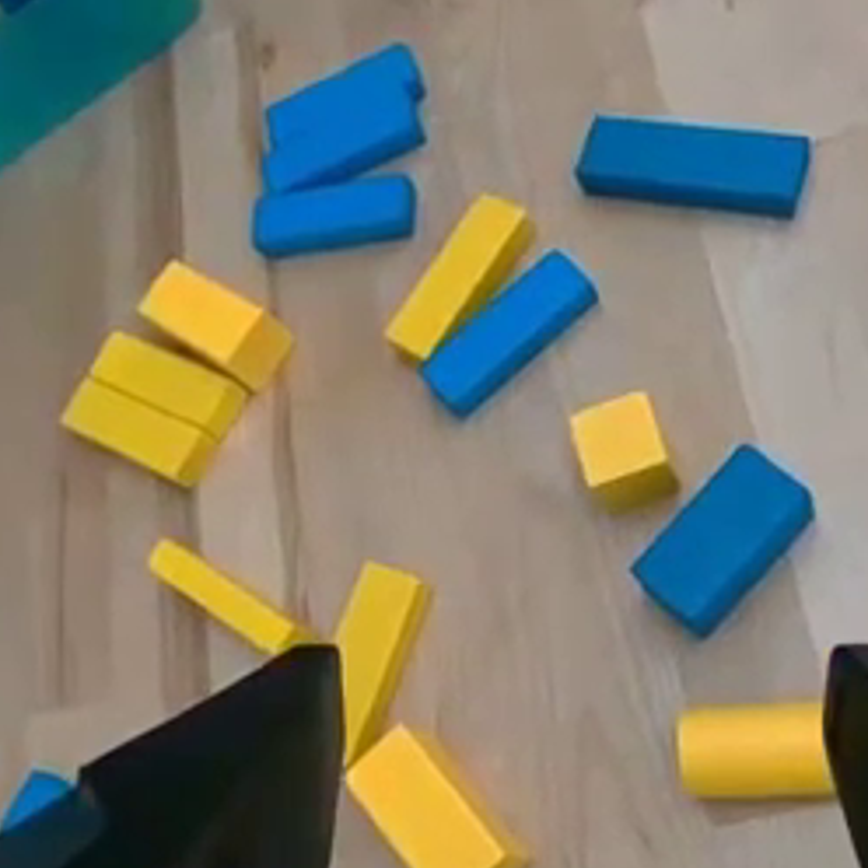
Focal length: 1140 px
Prompt: Measuring x from the photo's centre, increasing to the right, is the blue block near (740, 523)'s horizontal error positive or negative?
Response: positive

Prompt: Which edge of the image, left or right, should be trimmed inward to remove the blue block near (740, 523) while keeping the short yellow block near (194, 309)?
Response: right

Prompt: Zoomed in at the bottom of this image and scrolling up, which of the blue block near (740, 523) or the short yellow block near (194, 309) comes into view first?
Response: the blue block

